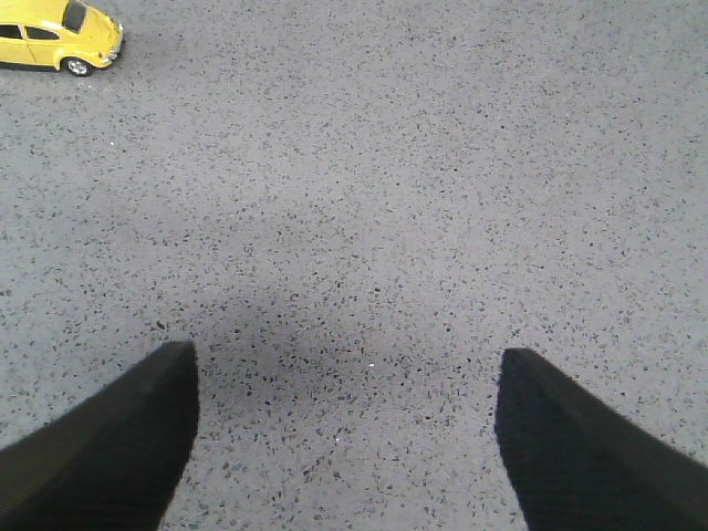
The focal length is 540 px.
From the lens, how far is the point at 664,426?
28.5 cm

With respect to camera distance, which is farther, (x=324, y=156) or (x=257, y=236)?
(x=324, y=156)

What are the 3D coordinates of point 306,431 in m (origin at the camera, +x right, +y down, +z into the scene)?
(-0.021, 0.088, 0.269)

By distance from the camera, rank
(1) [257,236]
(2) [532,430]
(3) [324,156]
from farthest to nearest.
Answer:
1. (3) [324,156]
2. (1) [257,236]
3. (2) [532,430]

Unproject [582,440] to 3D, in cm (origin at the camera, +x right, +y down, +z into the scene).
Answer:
(3.4, 2.8, 8.1)

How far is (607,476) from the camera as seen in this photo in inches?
2.89

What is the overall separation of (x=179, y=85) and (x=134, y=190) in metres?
0.084

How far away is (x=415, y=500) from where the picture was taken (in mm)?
260

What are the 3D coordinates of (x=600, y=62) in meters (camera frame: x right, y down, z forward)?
(0.184, -0.140, 0.406)

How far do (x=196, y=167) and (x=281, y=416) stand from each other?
0.523ft

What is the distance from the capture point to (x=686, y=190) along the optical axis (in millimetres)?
358

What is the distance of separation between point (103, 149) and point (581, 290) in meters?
0.297

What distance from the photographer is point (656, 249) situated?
33.6cm

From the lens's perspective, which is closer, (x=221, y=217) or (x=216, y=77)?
(x=221, y=217)

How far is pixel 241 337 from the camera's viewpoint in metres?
0.288

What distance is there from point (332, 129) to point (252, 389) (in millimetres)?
174

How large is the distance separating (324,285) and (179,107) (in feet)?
0.510

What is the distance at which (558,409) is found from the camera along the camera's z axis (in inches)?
3.49

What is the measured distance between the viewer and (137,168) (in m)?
0.330

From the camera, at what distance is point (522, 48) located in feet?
1.330

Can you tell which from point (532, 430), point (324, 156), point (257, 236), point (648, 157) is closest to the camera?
point (532, 430)

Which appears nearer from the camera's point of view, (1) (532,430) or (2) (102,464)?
(2) (102,464)

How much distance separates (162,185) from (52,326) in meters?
0.099
